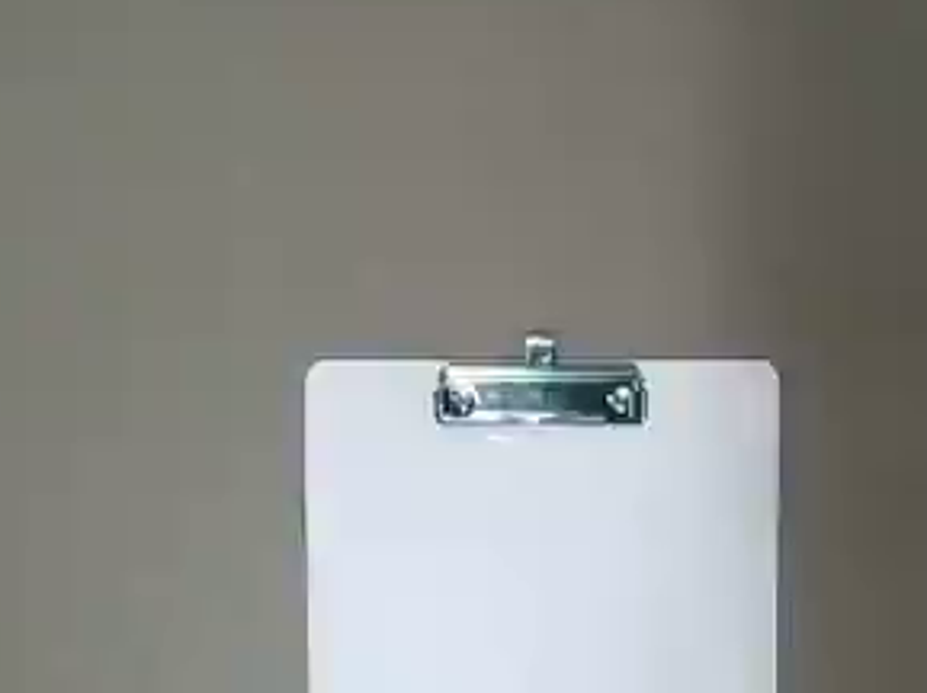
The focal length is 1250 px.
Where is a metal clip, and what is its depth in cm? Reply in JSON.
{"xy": [537, 389], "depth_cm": 58.7}
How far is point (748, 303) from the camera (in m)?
0.584
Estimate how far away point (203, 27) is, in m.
0.584
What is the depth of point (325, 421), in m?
0.590
